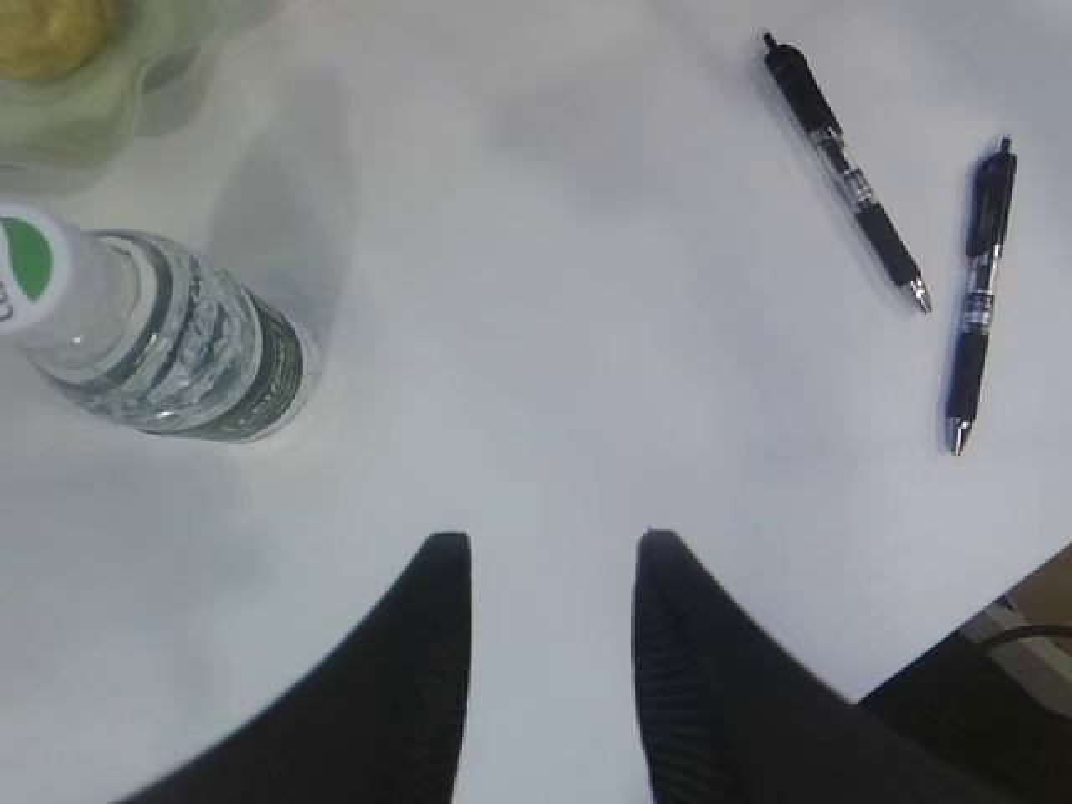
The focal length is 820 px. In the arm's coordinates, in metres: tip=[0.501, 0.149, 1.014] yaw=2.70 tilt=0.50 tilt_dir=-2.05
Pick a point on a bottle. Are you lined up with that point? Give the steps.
Bottle: pixel (136, 327)
Spot straight below the gripper: (532, 517)
Error right in the image ≈ -0.111 m
Error up in the image ≈ 0.057 m
Image right, in the arm's axes = (cos(yaw), sin(yaw)) = (cos(2.70), sin(2.70)) = (-0.904, 0.427)
Image up, in the arm's axes = (-sin(yaw), cos(yaw)) = (-0.427, -0.904)
Move = error right * image right + error up * image up = -0.111 * (-0.904, 0.427) + 0.057 * (-0.427, -0.904) = (0.076, -0.099) m
Goal = tip + move = (0.501, 0.149) + (0.076, -0.099) = (0.577, 0.050) m
Length of the move = sqrt(0.076^2 + (-0.099)^2) = 0.125 m
Lined up (within 0.02 m)? 0.125 >= 0.02, so no
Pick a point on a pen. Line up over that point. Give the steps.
Pen: pixel (788, 62)
Spot straight below the gripper: (532, 517)
Error right in the image ≈ 0.116 m
Error up in the image ≈ 0.208 m
Image right, in the arm's axes = (cos(yaw), sin(yaw)) = (cos(2.70), sin(2.70)) = (-0.904, 0.427)
Image up, in the arm's axes = (-sin(yaw), cos(yaw)) = (-0.427, -0.904)
Move = error right * image right + error up * image up = 0.116 * (-0.904, 0.427) + 0.208 * (-0.427, -0.904) = (-0.194, -0.139) m
Goal = tip + move = (0.501, 0.149) + (-0.194, -0.139) = (0.307, 0.010) m
Length of the move = sqrt((-0.194)^2 + (-0.139)^2) = 0.239 m
Already lined up (within 0.02 m)? 0.239 >= 0.02, so no
